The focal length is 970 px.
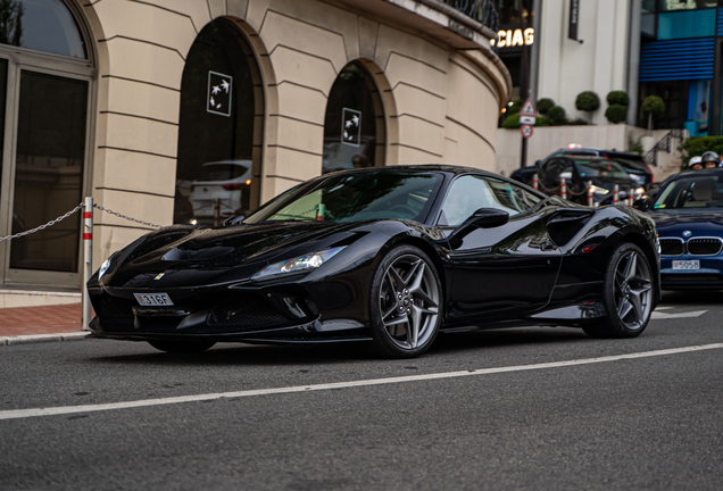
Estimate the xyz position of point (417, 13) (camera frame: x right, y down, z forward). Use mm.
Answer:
(850, -3511, 14711)

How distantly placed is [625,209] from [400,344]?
2.95 meters

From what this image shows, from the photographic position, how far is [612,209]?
25.1 feet

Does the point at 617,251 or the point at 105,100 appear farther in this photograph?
the point at 105,100

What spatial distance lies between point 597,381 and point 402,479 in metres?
2.38

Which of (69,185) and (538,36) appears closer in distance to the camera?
(69,185)

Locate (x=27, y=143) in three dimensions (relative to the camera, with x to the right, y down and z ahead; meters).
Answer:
(-3.62, -1.10, 10.57)

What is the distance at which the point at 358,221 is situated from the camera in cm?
596

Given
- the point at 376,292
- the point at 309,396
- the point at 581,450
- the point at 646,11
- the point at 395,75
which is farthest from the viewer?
the point at 646,11

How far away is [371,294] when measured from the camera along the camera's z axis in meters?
5.44

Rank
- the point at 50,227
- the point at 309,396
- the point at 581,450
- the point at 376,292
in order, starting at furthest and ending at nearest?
1. the point at 50,227
2. the point at 376,292
3. the point at 309,396
4. the point at 581,450

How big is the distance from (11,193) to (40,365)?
5.38 metres

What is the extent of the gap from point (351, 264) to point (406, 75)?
10748 millimetres

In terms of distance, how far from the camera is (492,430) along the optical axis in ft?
12.6

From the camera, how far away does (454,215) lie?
20.8 ft

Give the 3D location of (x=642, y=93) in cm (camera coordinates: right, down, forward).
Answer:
(1178, -635, 4078)

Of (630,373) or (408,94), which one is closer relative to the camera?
(630,373)

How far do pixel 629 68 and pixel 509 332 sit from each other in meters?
34.3

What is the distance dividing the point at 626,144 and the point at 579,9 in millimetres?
6800

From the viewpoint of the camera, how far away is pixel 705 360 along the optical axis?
20.2 feet

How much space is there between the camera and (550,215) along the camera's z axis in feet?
23.2

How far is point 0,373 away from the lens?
17.0 ft

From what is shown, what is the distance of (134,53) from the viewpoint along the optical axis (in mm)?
11195
